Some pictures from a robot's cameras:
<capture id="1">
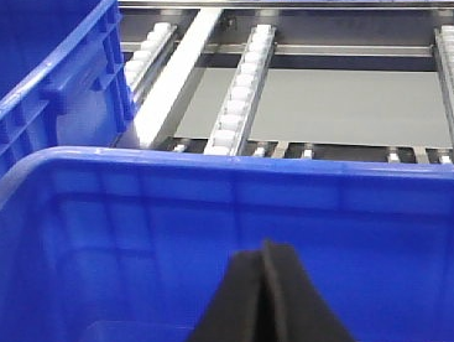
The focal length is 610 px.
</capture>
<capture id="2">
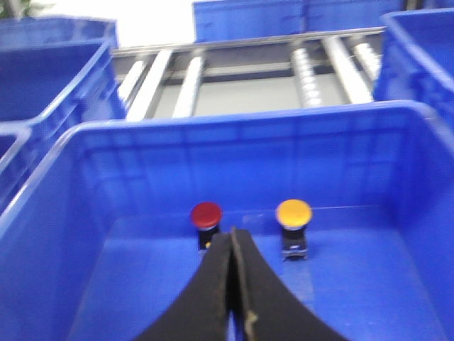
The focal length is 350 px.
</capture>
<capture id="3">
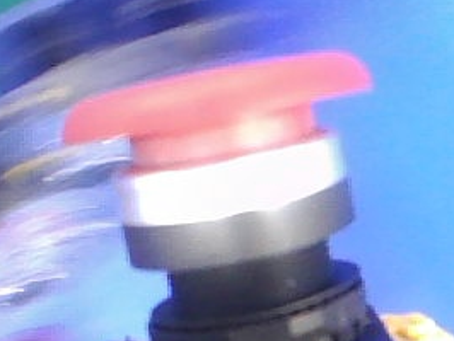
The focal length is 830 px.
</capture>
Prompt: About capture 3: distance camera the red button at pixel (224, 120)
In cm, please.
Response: 9.6 cm

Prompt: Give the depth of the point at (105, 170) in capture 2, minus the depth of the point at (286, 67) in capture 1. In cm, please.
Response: -58.8 cm

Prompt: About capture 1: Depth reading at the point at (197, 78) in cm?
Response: 88.3 cm

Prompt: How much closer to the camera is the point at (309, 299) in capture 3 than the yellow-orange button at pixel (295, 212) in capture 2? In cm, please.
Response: 30.4 cm

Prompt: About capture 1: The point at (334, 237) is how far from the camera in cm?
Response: 41.0 cm

